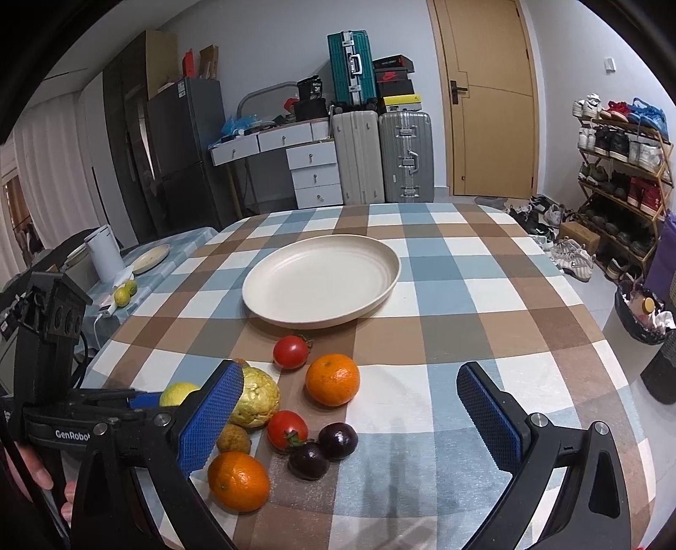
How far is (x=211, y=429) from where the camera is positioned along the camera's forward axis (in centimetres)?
7.5

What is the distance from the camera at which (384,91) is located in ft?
4.61

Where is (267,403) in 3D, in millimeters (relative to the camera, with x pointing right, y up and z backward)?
(-60, -80, -169)

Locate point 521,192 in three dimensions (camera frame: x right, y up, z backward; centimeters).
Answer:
(169.2, 99.4, -201.7)

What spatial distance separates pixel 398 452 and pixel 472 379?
10.1cm

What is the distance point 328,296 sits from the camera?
31.0cm

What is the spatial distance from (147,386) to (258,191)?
2412 mm

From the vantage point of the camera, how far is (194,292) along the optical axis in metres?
0.35

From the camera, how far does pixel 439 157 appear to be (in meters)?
1.98

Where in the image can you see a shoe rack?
[621,178]

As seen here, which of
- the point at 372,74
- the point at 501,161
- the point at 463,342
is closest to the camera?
the point at 463,342

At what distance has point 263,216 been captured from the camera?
1.998 feet

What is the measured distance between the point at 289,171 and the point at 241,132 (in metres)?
0.65

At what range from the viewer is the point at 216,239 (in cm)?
52.8

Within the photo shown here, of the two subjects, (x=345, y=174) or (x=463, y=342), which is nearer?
(x=463, y=342)

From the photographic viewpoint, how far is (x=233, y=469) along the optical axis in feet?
0.39

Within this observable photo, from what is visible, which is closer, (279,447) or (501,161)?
(279,447)

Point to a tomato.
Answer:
[287,430]

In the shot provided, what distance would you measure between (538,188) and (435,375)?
271.2 cm

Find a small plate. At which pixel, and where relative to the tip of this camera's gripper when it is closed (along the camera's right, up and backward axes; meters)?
[147,258], offset (-0.710, 0.156, -0.570)
